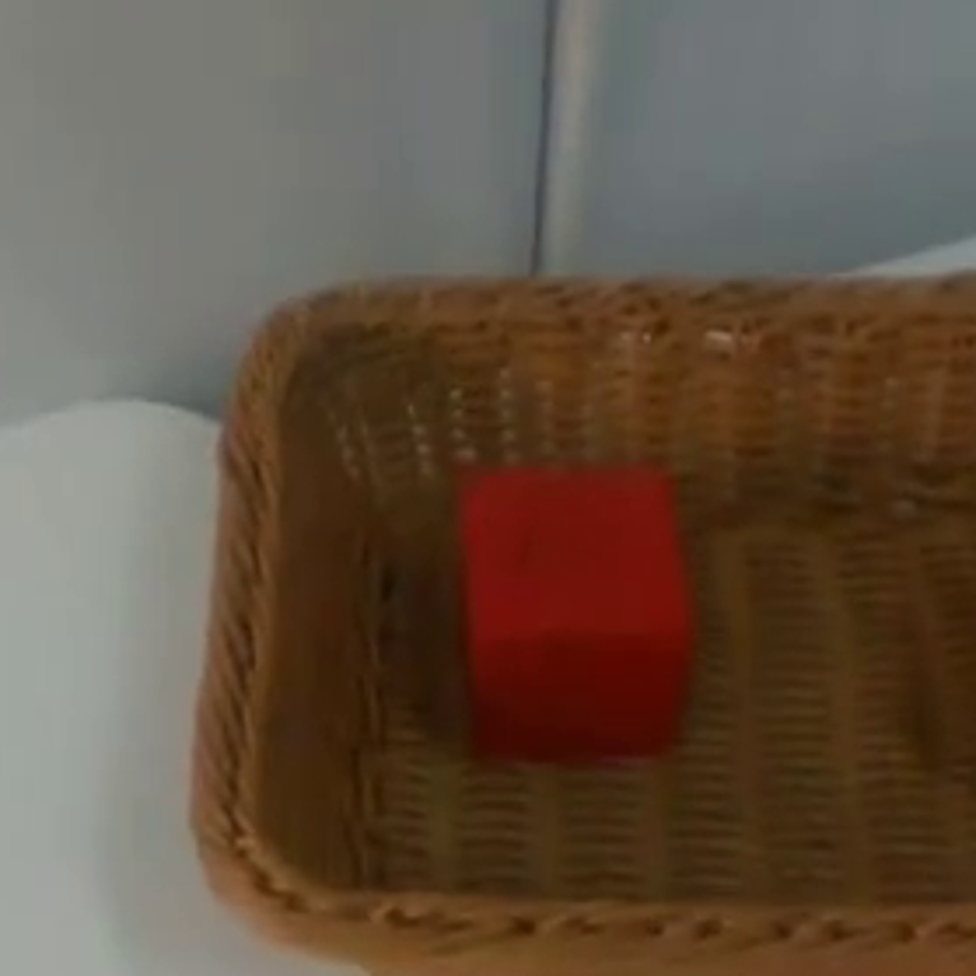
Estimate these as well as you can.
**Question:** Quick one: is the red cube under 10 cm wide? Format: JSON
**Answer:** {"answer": true}

